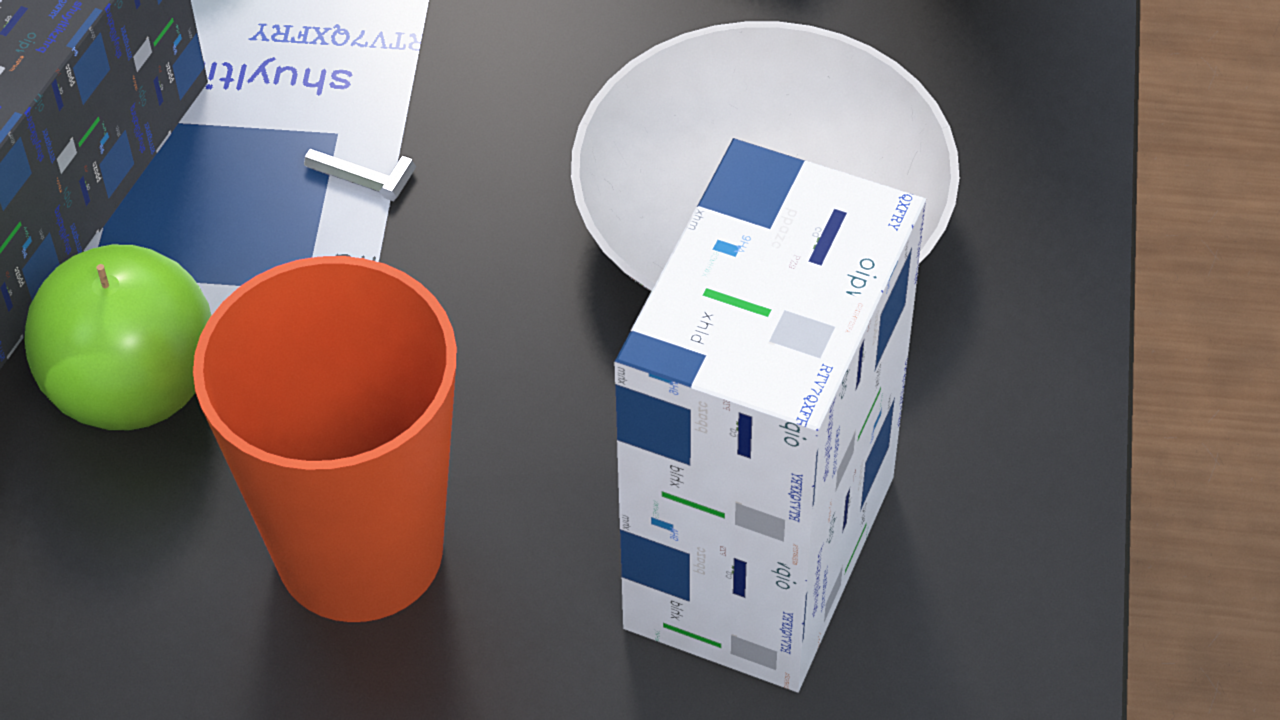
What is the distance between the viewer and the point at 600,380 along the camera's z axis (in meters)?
0.958

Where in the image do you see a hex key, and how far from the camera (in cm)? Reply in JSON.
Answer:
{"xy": [362, 174], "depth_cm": 100.5}

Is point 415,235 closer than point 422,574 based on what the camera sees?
No

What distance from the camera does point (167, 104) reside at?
3.329 feet

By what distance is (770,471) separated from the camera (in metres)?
0.785

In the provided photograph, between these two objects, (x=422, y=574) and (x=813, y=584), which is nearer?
(x=813, y=584)

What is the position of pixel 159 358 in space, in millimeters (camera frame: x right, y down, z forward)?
(-162, -1, 908)

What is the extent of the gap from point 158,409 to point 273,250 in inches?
3.83

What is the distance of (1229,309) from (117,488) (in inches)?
45.04

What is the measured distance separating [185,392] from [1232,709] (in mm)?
982

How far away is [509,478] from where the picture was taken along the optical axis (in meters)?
0.934

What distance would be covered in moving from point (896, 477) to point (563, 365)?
0.413 ft

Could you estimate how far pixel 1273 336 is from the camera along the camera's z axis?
1.891 m

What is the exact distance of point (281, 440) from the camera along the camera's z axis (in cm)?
89.5

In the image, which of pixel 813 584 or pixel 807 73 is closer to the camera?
pixel 813 584

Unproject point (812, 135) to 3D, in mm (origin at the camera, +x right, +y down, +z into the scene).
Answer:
(65, -85, 1016)

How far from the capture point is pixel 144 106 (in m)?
0.997

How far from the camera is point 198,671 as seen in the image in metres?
0.891
